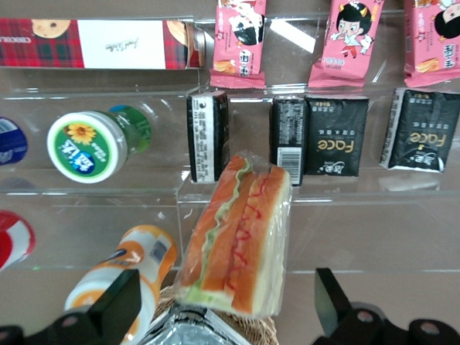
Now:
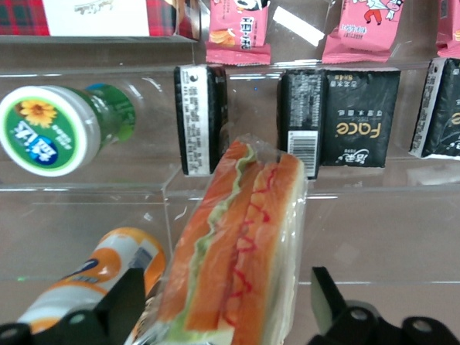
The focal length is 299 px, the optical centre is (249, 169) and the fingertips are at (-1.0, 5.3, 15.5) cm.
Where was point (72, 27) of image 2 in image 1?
[102, 61]
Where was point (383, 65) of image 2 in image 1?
[357, 92]
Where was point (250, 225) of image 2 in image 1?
[246, 220]
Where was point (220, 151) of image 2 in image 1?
[223, 162]
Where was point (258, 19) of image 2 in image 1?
[254, 52]
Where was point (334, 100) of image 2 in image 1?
[315, 122]
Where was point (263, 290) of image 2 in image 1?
[256, 265]
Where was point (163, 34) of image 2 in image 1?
[177, 67]
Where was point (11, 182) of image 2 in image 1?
[51, 186]
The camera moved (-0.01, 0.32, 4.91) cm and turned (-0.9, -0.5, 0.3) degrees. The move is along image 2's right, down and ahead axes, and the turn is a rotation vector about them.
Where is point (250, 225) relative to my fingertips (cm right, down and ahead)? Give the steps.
In image 1: (246, 220)
Lens distortion: small, but there's too little parallax to triangulate reliably
Depth by eye ≈ 14.2 cm
Right of the camera = (x − centre x) × depth / focal length = (250 − 249) × 14.2 / 299 = 0.0 cm
Down from the camera = (y − centre y) × depth / focal length = (225 − 169) × 14.2 / 299 = 2.7 cm
From the fingertips = (right, down, depth) − fingertips = (0.0, 2.7, 14.2) − (-1.0, 5.3, 15.5) = (1.0, -2.6, -1.3) cm
Between the fingers? no
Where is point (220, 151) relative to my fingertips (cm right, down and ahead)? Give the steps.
In image 1: (223, 162)
Lens distortion: small
With the camera's turn undone = (223, 162) rotated by (0.9, 0.5, -0.3) degrees = (226, 157)
Disparity in x = 226 − 220 = 6 px, too small to triangulate
Depth by eye ≈ 21.4 cm
Right of the camera = (x − centre x) × depth / focal length = (220 − 249) × 21.4 / 299 = -2.1 cm
Down from the camera = (y − centre y) × depth / focal length = (151 − 169) × 21.4 / 299 = -1.3 cm
From the fingertips = (right, down, depth) − fingertips = (-2.1, -1.3, 21.4) − (-1.0, 5.3, 15.5) = (-1.1, -6.6, 5.9) cm
Between the fingers? no
